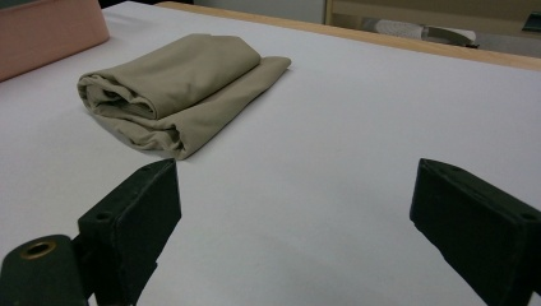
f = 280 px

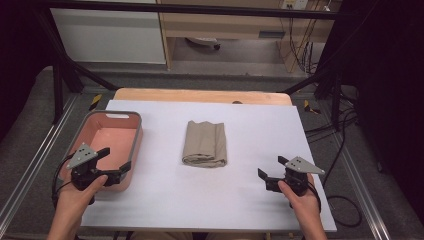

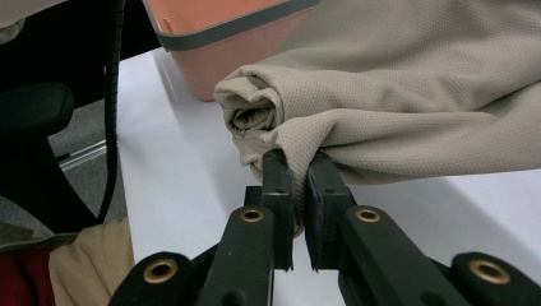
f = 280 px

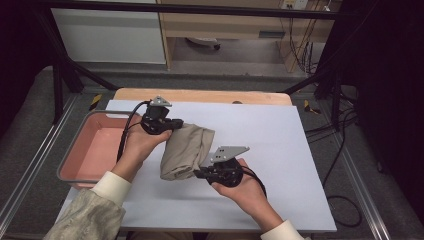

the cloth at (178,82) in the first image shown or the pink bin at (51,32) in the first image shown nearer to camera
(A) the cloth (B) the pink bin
(A) the cloth
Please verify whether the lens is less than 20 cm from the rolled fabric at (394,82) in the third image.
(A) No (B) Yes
(B) Yes
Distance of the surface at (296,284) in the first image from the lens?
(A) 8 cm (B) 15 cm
(B) 15 cm
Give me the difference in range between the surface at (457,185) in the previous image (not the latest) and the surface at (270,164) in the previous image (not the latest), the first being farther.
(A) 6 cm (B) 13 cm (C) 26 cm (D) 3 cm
(B) 13 cm
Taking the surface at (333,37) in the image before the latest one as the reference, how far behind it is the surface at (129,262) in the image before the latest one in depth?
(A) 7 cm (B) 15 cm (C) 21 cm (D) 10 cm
(B) 15 cm
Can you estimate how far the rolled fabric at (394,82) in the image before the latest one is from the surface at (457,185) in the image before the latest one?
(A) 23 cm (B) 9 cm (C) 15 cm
(C) 15 cm
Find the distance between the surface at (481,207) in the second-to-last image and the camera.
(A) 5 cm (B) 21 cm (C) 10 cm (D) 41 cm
(B) 21 cm
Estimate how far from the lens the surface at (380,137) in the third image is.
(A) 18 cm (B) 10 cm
(B) 10 cm
